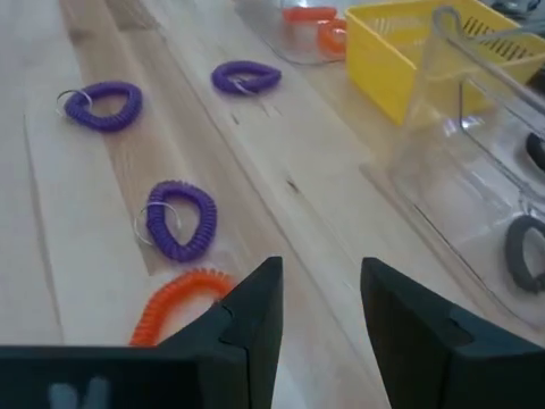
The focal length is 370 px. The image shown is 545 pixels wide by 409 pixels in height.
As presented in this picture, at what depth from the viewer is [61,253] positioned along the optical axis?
0.642ft

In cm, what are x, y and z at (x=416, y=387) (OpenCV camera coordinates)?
(2.8, 3.5, 7.0)

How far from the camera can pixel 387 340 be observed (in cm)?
8.3

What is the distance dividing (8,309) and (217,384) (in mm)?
179

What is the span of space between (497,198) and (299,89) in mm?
175

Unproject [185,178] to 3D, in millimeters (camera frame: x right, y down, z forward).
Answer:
(-55, -16, 237)

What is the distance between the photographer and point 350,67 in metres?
0.323

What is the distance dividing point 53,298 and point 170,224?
0.067 metres

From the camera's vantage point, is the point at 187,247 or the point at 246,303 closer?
the point at 246,303

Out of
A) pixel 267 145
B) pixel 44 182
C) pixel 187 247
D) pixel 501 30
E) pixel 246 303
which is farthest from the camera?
pixel 501 30

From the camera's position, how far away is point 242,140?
26.5cm

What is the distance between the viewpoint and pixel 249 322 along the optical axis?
67 mm

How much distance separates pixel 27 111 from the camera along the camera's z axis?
0.865ft

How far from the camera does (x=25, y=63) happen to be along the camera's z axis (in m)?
0.301

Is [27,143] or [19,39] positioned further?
[19,39]

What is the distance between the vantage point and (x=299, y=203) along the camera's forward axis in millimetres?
232

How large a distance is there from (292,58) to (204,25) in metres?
0.098

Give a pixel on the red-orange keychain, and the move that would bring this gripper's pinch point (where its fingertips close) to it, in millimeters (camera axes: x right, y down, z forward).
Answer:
(172, 302), offset (-64, 29, 72)
